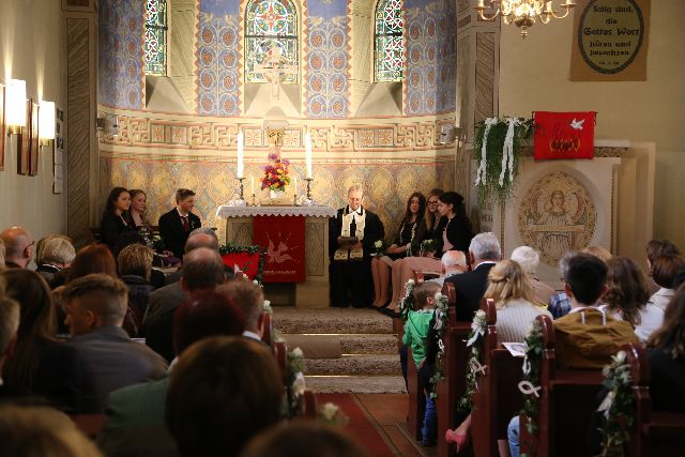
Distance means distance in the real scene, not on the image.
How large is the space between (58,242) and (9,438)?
18.7 ft

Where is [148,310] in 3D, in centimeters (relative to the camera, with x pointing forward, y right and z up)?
(568, -109, -46)

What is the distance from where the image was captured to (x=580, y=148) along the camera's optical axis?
1086cm

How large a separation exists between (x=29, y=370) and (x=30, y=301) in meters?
0.26

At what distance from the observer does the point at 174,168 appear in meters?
13.9

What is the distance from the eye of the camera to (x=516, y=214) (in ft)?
35.7

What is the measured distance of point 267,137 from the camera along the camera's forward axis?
13992mm

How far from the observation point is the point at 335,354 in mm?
10156

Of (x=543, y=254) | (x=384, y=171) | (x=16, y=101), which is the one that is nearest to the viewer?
(x=16, y=101)

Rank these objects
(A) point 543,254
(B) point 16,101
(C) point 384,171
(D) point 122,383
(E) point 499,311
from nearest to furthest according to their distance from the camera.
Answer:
(D) point 122,383
(E) point 499,311
(B) point 16,101
(A) point 543,254
(C) point 384,171

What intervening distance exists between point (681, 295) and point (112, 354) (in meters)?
2.19

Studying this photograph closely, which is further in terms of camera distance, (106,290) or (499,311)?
(499,311)

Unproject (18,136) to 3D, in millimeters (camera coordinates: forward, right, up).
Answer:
(9008, -2886, 820)

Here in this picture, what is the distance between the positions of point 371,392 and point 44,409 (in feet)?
25.8

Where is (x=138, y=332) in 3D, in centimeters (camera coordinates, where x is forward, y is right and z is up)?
(597, -120, -61)

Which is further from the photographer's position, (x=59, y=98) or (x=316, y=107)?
(x=316, y=107)

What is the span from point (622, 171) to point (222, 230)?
5491 mm

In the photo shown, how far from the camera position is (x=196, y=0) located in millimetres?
14211

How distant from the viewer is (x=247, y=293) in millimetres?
4191

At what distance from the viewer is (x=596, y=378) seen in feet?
14.6

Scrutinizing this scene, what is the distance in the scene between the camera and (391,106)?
46.8 feet

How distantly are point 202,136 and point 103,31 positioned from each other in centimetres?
199

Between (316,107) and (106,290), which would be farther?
(316,107)
